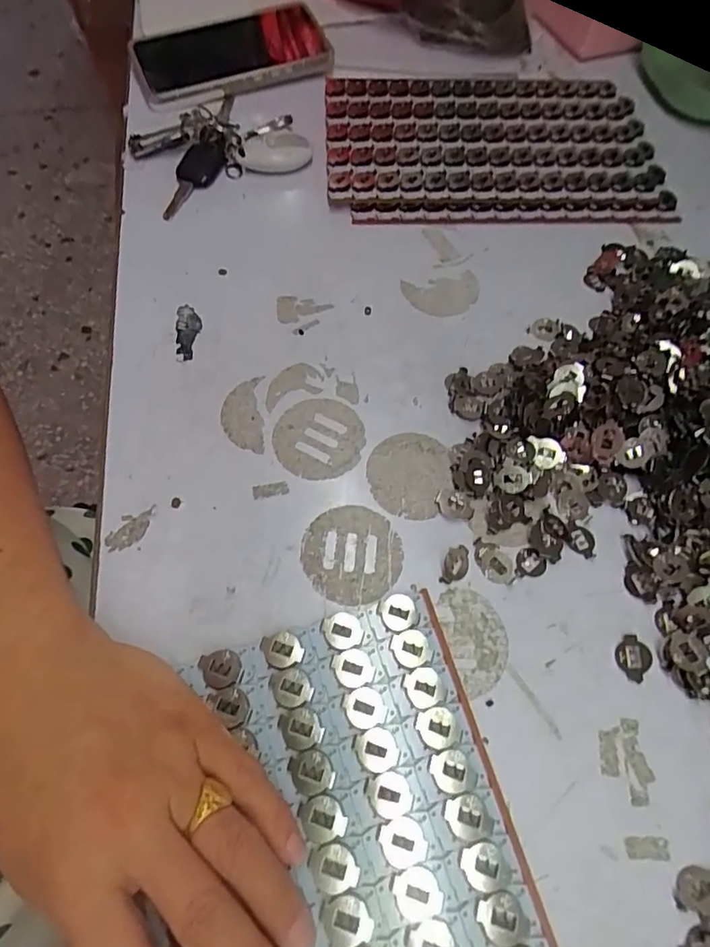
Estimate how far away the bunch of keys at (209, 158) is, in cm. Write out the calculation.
Edges: (162, 212), (312, 156)
Actual size: about 12.6 cm
Size in pixels = sqrt((312 - 162)^2 + (212 - 156)^2) = 160 px
Focal length: about 530 px
Distance from the camera = focal length * actual size / size in pixels = 530 * 12.6 / 160 = 41.7 cm
